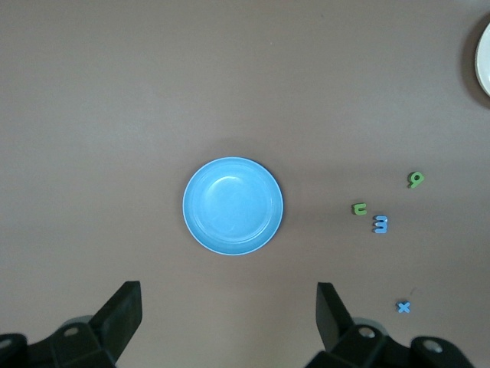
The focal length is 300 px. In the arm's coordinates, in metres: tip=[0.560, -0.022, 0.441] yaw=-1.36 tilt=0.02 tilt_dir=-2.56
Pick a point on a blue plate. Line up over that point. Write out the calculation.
Blue plate: pixel (232, 205)
Where the gripper would land: (241, 194)
Gap right in the image ≈ -0.018 m
Gap up in the image ≈ -0.021 m
Image right, in the arm's axes = (cos(yaw), sin(yaw)) = (cos(-1.36), sin(-1.36)) = (0.209, -0.978)
Image up, in the arm's axes = (-sin(yaw), cos(yaw)) = (0.978, 0.209)
Move = gap right × image right + gap up × image up = -0.018 × (0.209, -0.978) + (-0.021) × (0.978, 0.209) = (-0.024, 0.013) m
Goal = tip + move = (0.560, -0.022) + (-0.024, 0.013) = (0.536, -0.009) m
Length of the move = √((-0.024)² + 0.013²) = 0.027 m
Lined up before moving (within 0.02 m)? 0.027 ≥ 0.02, so no
